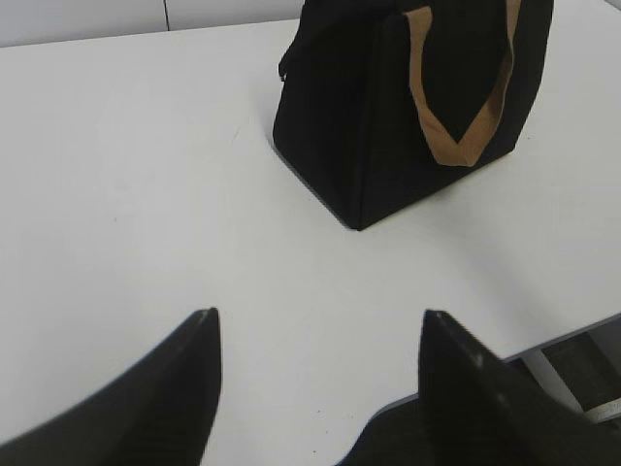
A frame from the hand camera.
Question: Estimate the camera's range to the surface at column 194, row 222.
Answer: 18.8 inches

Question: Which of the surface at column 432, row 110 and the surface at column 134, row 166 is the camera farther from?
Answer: the surface at column 134, row 166

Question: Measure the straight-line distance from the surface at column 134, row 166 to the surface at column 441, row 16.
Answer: 13.5 inches

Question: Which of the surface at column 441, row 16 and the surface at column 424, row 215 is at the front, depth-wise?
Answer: the surface at column 441, row 16

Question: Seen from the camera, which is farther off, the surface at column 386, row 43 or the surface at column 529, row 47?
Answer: the surface at column 529, row 47

